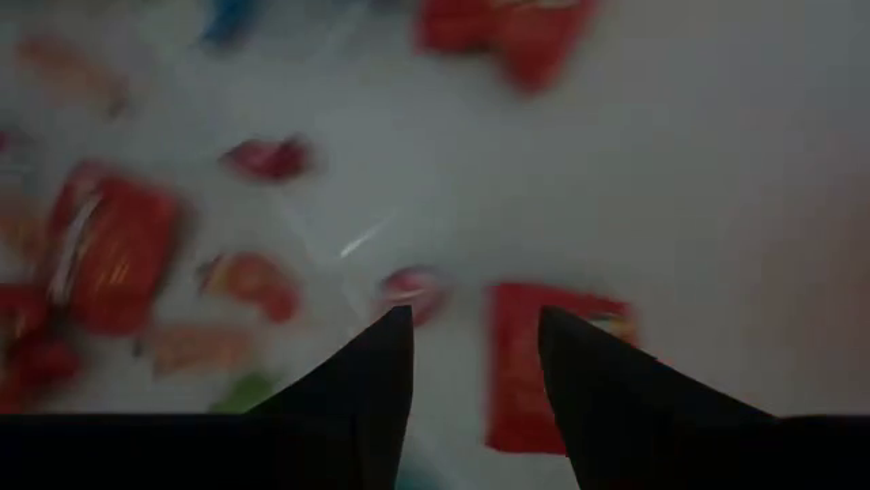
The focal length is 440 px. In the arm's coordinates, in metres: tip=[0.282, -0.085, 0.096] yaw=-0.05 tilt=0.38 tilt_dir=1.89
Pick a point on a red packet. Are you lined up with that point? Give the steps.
Red packet: at (113, 219)
Where the gripper would land: (492, 283)
Error right in the image ~ -0.187 m
Error up in the image ~ 0.032 m
Image right, in the arm's axes = (cos(yaw), sin(yaw)) = (cos(-0.05), sin(-0.05)) = (0.999, -0.050)
Image up, in the arm's axes = (-sin(yaw), cos(yaw)) = (0.050, 0.999)
Move = error right * image right + error up * image up = -0.187 * (0.999, -0.050) + 0.032 * (0.050, 0.999) = (-0.185, 0.041) m
New position = tip + move = (0.282, -0.085) + (-0.185, 0.041) = (0.097, -0.044) m
Distance to move = sqrt((-0.185)**2 + 0.041**2) = 0.189 m
Lined up (within 0.02 m)? 0.189 >= 0.02, so no
